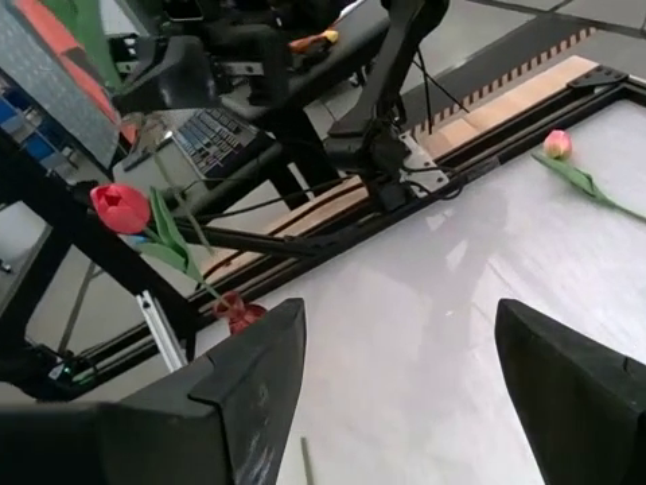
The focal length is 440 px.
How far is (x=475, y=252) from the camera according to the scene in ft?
1.757

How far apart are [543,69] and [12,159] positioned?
9.259ft

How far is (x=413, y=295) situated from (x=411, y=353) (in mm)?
83

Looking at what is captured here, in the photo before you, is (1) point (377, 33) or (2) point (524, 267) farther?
(1) point (377, 33)

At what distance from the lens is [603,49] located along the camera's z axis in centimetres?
237.4

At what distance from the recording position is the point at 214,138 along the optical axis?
3.315 ft

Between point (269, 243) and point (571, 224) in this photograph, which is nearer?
point (571, 224)

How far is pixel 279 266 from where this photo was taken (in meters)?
0.691

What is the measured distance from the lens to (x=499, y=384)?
1.320ft

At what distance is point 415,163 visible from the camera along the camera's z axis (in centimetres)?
68.5

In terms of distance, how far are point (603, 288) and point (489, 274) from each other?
123 millimetres

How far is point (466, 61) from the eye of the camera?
3.118 metres

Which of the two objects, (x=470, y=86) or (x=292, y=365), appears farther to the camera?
(x=470, y=86)

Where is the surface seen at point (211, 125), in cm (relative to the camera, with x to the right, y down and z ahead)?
(-26.5, -28.1, 107.8)

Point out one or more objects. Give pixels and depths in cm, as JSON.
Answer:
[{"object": "red tulip", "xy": [121, 206], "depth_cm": 32.7}]

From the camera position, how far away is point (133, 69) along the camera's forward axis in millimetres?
382

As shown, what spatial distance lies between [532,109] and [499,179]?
151 millimetres

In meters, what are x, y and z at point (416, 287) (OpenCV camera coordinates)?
(0.119, 0.057, 0.541)
